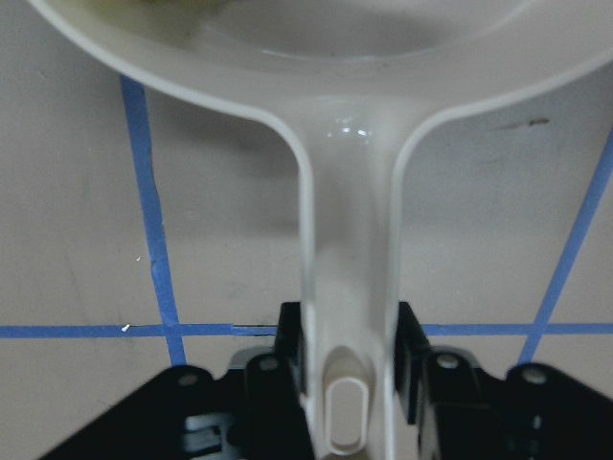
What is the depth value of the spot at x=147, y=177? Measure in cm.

about 22.4 centimeters

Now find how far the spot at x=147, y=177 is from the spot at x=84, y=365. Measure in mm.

about 135 millimeters

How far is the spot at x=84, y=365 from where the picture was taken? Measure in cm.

about 27.5 centimeters

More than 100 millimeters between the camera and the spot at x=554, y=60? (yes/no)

yes

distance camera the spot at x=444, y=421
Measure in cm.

about 8.6 centimeters

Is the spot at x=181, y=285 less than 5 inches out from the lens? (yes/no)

no

